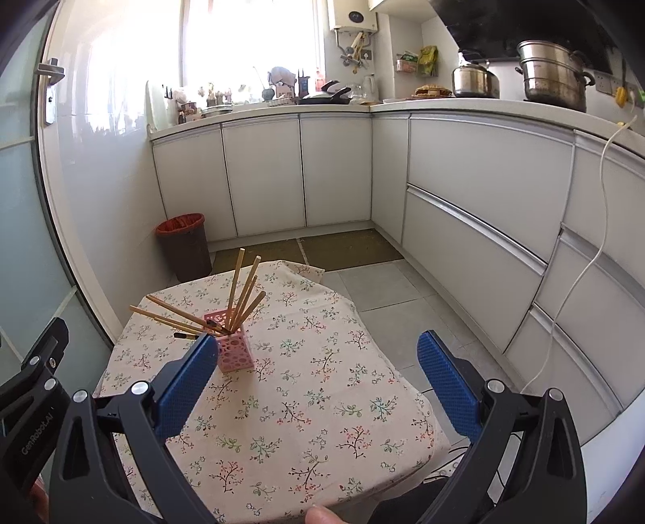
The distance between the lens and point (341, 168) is 130 centimetres.
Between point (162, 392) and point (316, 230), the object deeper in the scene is point (316, 230).
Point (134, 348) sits 46 centimetres from the camera.
